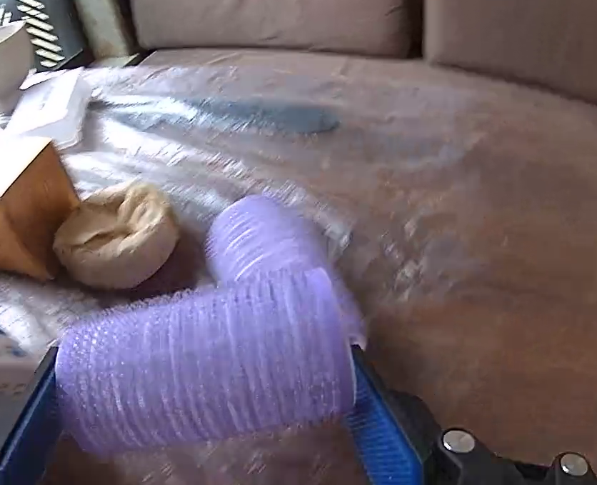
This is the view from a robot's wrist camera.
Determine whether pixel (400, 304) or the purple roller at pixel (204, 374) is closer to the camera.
The purple roller at pixel (204, 374).
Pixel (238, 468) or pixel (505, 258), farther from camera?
Pixel (505, 258).
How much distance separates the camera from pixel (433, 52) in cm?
118 cm.
